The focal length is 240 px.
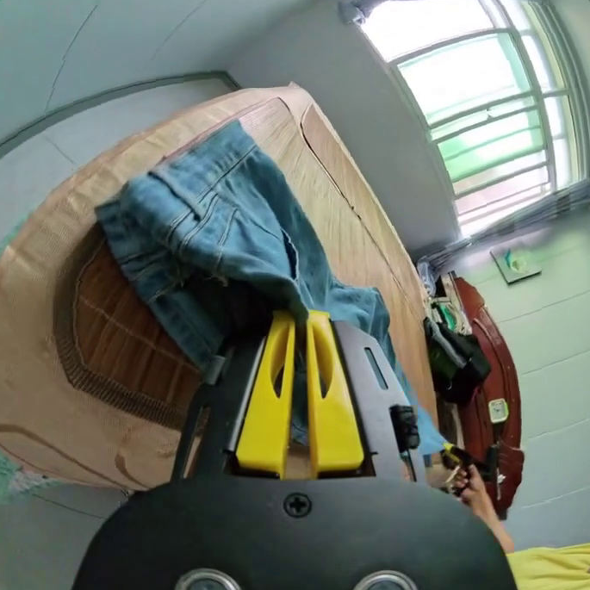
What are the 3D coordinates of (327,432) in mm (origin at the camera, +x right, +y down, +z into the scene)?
(10, 41, 65)

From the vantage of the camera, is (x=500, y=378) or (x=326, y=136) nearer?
(x=326, y=136)

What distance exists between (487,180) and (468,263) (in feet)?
3.085

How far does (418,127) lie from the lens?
1546 millimetres

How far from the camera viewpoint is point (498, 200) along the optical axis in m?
1.956

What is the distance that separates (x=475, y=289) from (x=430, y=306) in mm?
763

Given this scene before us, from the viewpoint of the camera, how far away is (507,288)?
1867 mm

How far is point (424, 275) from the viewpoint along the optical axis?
7.155 feet

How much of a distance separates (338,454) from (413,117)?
2231 millimetres

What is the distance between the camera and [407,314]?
1.073 m

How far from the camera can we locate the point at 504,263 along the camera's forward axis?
6.460 feet

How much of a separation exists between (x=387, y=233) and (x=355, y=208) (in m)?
0.515

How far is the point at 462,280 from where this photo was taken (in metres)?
2.134

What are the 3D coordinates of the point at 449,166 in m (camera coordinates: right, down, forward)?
(1.444, -1.246, 1.865)

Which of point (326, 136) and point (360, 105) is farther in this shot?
point (360, 105)

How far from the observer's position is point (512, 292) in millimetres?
1815

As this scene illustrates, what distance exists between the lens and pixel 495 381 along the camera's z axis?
1.467 meters

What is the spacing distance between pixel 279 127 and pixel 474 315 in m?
2.202

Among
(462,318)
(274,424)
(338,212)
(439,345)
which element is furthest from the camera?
(462,318)

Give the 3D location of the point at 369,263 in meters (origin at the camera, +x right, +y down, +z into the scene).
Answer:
(0.250, -0.106, 0.790)

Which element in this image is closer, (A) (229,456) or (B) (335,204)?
(A) (229,456)

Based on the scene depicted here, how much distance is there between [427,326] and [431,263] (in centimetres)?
131.0

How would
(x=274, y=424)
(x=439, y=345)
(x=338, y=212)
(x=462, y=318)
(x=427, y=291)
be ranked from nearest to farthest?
(x=274, y=424), (x=338, y=212), (x=439, y=345), (x=462, y=318), (x=427, y=291)
